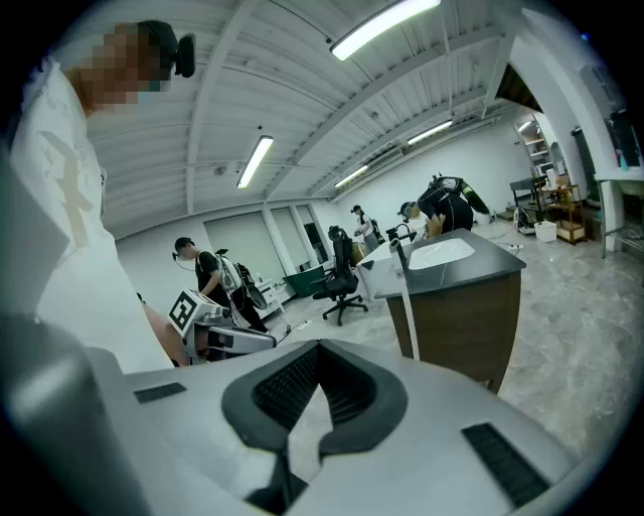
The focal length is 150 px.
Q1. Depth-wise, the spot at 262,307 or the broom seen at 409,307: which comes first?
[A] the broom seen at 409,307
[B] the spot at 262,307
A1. A

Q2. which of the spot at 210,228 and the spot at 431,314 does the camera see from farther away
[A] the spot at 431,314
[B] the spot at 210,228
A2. B

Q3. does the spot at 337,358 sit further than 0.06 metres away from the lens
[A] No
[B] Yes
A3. B

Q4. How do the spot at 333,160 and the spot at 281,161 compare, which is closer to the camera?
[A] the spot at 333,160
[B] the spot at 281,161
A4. B

